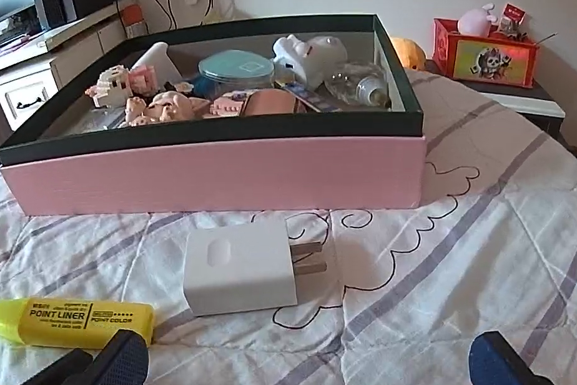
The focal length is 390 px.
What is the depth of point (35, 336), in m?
0.145
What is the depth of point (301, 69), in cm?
28.6
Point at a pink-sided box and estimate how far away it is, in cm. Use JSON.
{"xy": [68, 160], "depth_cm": 19.6}
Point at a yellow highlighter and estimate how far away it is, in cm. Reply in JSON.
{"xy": [33, 321], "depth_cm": 14.6}
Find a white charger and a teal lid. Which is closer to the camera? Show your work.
White charger: pixel (238, 267), depth ≈ 16.0 cm
Teal lid: pixel (235, 64), depth ≈ 29.4 cm
Depths: 16.0 < 29.4
Answer: white charger
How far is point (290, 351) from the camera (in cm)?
14.9
